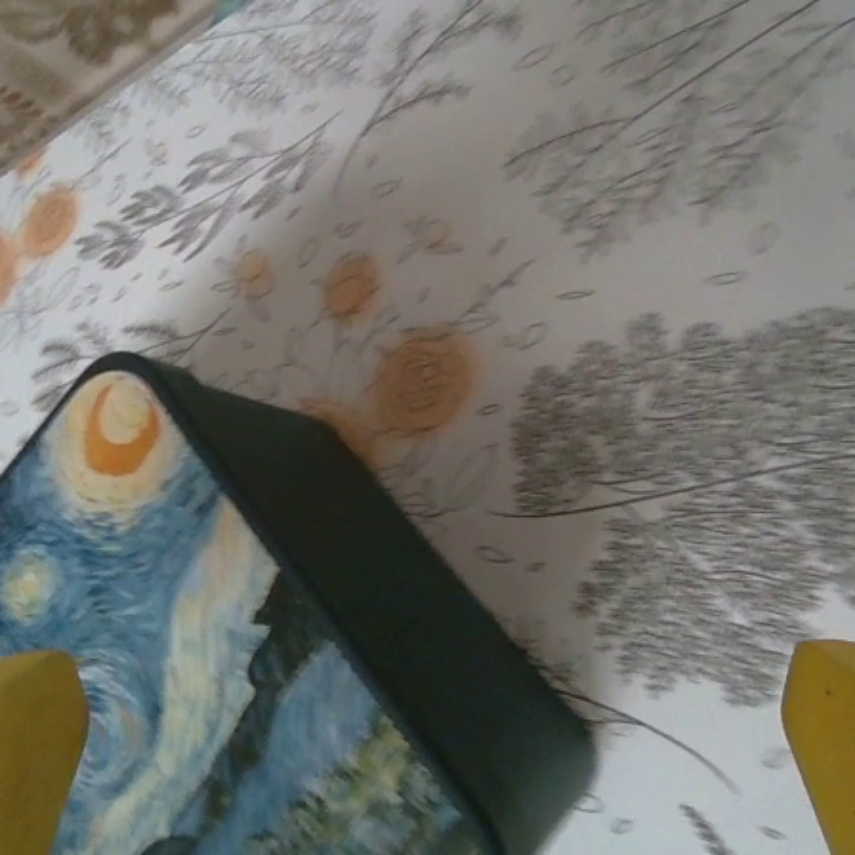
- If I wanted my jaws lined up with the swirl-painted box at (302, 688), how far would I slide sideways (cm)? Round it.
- That's 2 cm left.
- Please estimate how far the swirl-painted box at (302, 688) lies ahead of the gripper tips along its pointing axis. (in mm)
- Approx. 20 mm.
